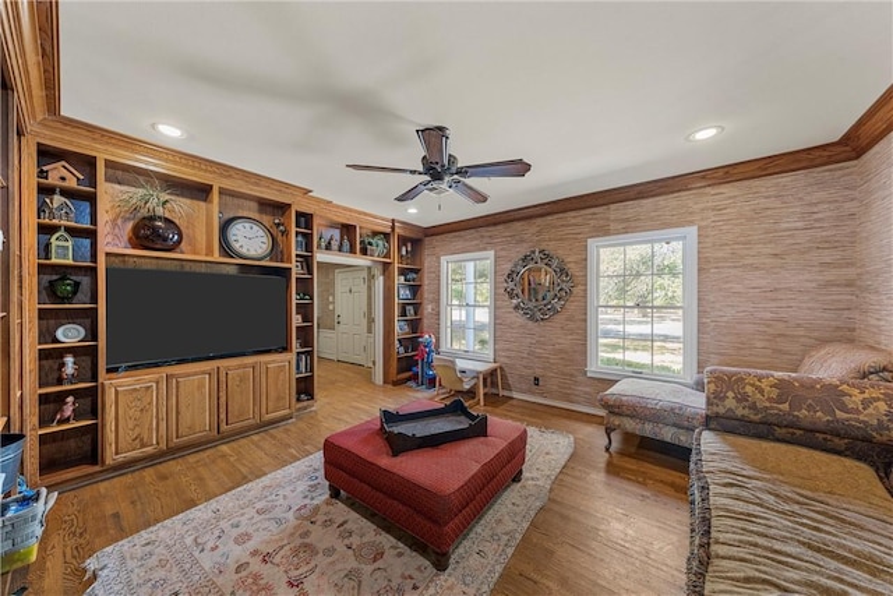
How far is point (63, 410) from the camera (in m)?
2.387
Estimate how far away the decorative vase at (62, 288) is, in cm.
237.7
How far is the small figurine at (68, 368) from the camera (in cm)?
240.4
